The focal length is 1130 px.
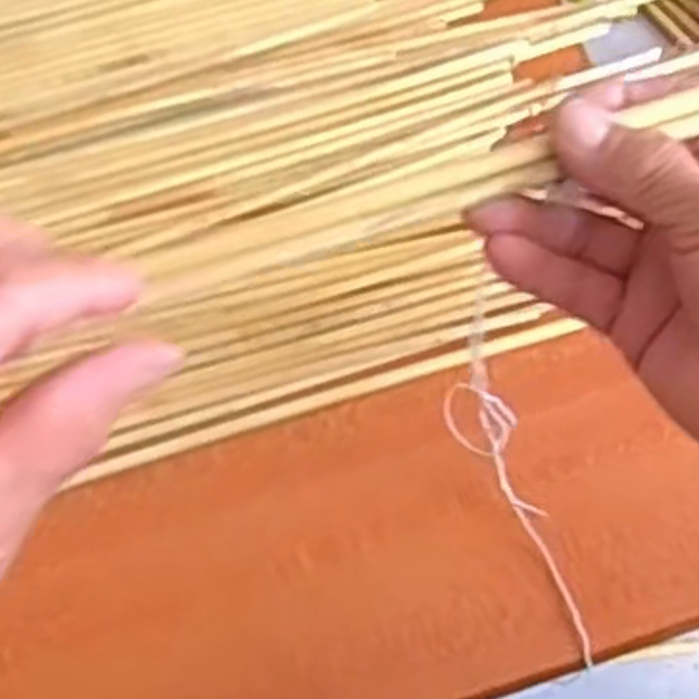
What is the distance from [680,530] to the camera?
0.520 meters

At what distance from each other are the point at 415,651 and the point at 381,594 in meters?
0.030

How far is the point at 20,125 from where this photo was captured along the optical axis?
2.062 feet

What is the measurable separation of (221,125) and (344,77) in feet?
0.240

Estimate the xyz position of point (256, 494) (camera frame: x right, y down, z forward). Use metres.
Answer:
(-0.043, 0.068, 0.540)

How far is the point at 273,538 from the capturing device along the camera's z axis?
1.740 ft

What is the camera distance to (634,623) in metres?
0.507

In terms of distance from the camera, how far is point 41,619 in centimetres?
52.3

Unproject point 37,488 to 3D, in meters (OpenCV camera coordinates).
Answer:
(-0.070, 0.031, 0.264)

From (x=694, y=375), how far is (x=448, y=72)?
0.339 meters

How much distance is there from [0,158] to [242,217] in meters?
0.134

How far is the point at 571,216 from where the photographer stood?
0.355m

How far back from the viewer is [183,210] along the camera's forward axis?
60.5 cm

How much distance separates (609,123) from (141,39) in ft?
1.296

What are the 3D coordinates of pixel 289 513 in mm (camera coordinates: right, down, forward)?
(-27, 77, 535)

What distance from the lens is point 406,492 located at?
53.6cm

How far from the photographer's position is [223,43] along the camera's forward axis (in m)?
0.646
